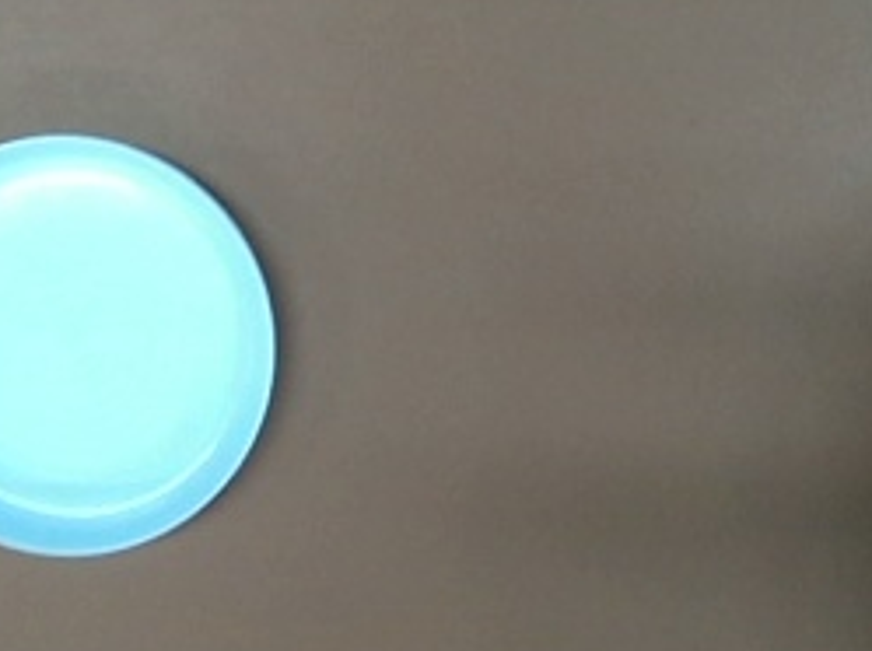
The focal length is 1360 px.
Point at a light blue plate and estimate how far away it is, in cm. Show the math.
Position in the image: (64, 313)
Edge pixels: (66, 138), (66, 554)
Span in the image = 554 − 138 = 416 px
True span ≈ 18.5 cm
Depth = focal length × true span ÷ span in the image = 1360 × 18.5 ÷ 416 = 60.5 cm
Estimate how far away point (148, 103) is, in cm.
59.9
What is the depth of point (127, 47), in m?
0.596
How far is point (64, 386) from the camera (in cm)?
60.8
